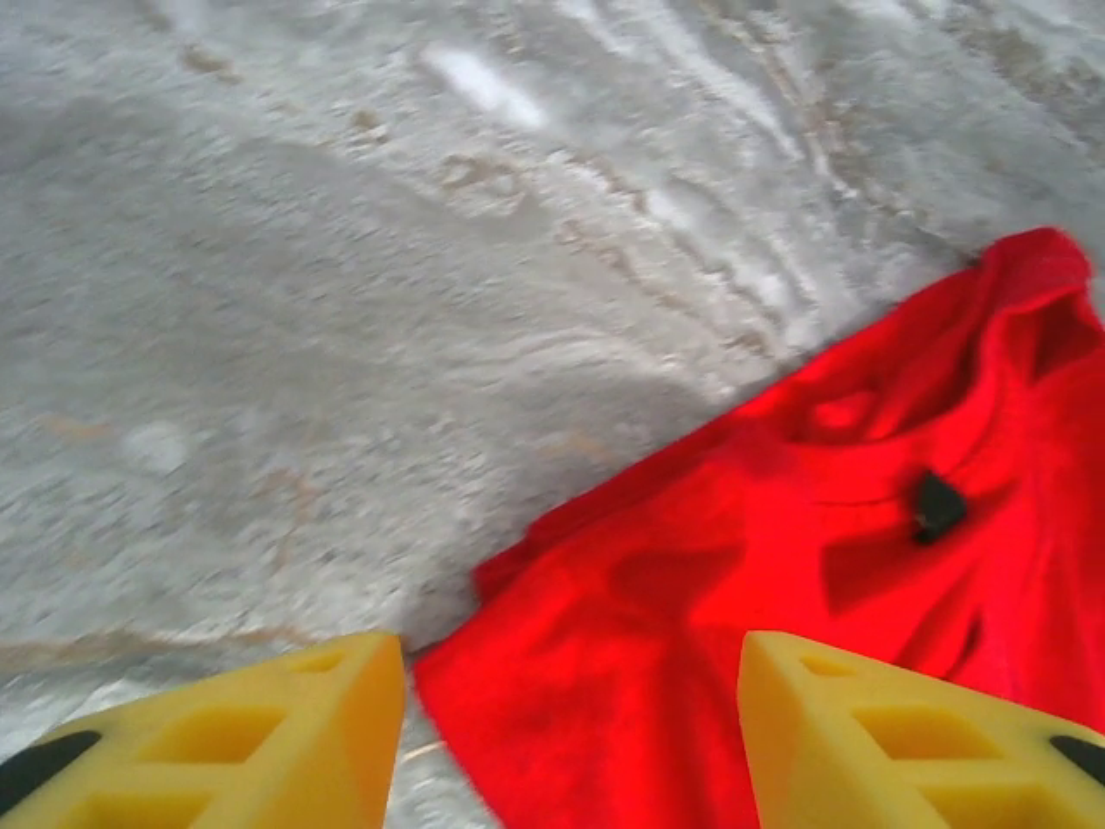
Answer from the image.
How far should the jaws open to grab the small black tag at (938, 508)? (in centimetres) Digits only. Answer: 1.3
Depth estimate for the red cloth, please. (in centimetres) Digits only. Answer: 14.3
